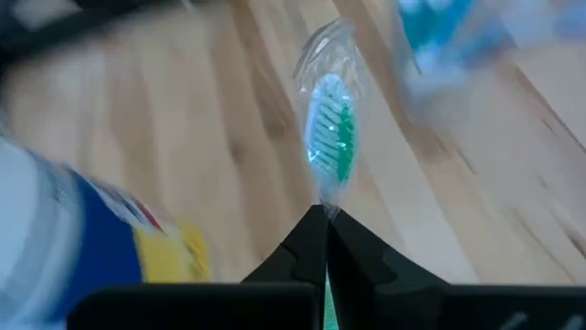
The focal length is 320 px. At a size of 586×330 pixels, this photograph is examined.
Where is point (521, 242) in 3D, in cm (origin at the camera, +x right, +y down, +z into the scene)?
(18.6, 6.3, 25.6)

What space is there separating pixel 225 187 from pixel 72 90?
1.012 feet

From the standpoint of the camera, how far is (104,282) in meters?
0.166

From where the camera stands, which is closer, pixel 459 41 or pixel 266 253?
pixel 459 41

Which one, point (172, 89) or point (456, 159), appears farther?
point (172, 89)

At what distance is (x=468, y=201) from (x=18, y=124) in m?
0.586

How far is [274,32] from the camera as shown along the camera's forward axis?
0.412 meters

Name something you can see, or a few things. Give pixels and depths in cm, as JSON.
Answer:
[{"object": "green toothbrush", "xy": [330, 133], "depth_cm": 10.0}]

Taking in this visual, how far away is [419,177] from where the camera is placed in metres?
0.296

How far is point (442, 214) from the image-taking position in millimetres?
279

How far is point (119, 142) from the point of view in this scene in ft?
1.308

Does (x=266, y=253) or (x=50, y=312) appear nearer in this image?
(x=50, y=312)

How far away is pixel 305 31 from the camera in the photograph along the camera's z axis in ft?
1.313

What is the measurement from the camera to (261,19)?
0.427 meters

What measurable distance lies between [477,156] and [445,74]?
8.3cm

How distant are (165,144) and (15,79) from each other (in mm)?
332

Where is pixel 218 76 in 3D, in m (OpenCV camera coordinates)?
(-0.094, -0.112, 0.404)

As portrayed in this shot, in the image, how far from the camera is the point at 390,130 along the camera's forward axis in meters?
0.321
